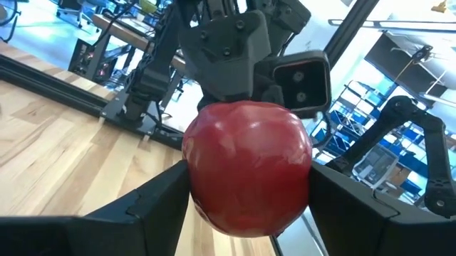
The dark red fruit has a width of 5.0 cm.
